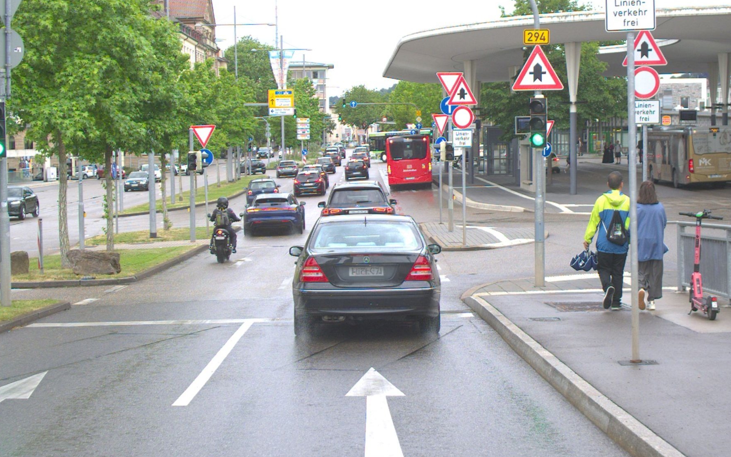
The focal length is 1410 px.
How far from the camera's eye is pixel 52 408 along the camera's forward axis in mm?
10935

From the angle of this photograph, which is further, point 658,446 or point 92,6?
point 92,6

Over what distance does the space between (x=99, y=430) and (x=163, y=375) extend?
324 centimetres

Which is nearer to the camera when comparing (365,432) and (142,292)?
(365,432)

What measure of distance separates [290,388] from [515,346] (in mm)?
3775

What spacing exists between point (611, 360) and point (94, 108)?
18.5 metres

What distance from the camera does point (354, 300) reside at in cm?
1503

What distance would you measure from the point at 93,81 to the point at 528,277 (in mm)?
9950

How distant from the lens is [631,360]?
12.2 metres

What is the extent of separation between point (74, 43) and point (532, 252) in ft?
37.6

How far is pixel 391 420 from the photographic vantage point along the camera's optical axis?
10.2m

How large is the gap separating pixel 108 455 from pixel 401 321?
666 cm

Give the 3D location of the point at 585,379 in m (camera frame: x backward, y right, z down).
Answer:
(-11.58, 1.80, 1.23)

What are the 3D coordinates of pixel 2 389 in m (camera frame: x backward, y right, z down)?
(-11.99, -3.09, 1.36)

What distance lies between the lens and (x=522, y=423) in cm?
1014

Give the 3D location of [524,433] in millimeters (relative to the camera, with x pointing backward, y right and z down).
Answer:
(-9693, 1094, 1399)

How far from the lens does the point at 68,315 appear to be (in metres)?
20.3

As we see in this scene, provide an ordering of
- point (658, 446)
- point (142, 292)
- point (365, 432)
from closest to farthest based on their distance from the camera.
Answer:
point (658, 446), point (365, 432), point (142, 292)

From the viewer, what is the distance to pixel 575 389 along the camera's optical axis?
11.3 m

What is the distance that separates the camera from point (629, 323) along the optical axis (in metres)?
15.8

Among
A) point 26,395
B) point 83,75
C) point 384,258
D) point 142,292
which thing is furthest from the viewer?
point 83,75

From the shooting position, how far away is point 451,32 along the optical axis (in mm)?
67605

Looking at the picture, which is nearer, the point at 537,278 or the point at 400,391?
the point at 400,391
